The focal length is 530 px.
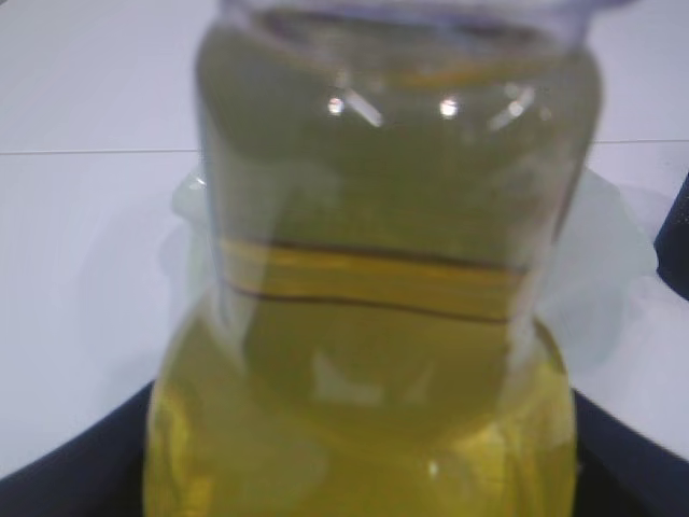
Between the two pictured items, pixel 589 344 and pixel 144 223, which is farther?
pixel 144 223

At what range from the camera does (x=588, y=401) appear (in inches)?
3.59

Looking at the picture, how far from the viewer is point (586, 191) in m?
0.274

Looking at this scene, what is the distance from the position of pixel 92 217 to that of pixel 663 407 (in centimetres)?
31.2

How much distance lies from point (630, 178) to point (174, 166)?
32.1cm

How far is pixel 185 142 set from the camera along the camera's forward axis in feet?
1.290

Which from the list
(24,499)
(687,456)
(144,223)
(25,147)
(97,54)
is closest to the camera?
(24,499)

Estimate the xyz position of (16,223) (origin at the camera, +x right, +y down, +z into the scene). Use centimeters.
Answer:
(-19.0, -1.0, 31.0)

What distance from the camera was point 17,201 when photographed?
1.072 ft

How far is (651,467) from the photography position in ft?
0.237

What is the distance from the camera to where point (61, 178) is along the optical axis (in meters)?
0.349

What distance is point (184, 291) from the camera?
27.1cm

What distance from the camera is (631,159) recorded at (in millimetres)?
403

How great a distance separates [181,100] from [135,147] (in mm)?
83

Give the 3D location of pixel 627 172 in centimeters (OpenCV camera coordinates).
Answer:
(20.4, -5.0, 38.7)

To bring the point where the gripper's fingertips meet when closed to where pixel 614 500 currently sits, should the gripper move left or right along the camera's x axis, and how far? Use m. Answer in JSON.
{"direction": "right", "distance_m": 0.032}

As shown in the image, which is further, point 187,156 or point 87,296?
point 187,156

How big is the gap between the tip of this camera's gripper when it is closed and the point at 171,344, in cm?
14.8

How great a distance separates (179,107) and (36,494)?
41.2 centimetres

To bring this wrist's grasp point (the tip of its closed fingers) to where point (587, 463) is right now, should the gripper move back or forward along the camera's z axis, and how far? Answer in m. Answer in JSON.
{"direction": "back", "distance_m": 0.045}

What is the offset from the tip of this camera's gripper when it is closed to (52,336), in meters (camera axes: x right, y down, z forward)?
(-0.137, 0.012, 0.124)

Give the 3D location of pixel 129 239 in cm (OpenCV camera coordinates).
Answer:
(-12.3, -0.1, 30.2)

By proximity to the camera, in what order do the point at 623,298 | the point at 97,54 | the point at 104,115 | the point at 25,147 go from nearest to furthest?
the point at 623,298
the point at 25,147
the point at 104,115
the point at 97,54

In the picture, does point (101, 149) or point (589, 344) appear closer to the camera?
point (589, 344)

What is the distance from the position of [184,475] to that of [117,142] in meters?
0.341

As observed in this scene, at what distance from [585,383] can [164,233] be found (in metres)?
0.233

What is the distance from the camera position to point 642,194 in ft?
1.198
